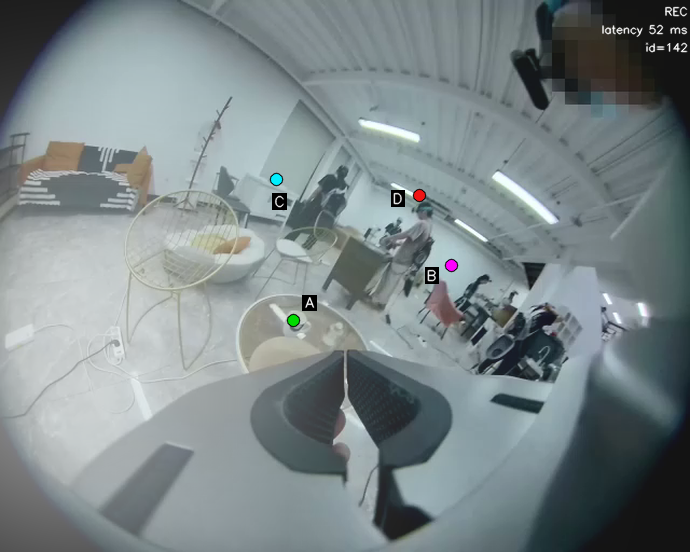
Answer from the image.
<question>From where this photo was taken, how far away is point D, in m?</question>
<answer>4.62 m.</answer>
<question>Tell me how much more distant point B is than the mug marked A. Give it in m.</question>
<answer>4.15 m.</answer>
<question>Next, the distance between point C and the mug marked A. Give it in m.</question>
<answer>3.61 m.</answer>
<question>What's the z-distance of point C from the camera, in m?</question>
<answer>3.14 m.</answer>
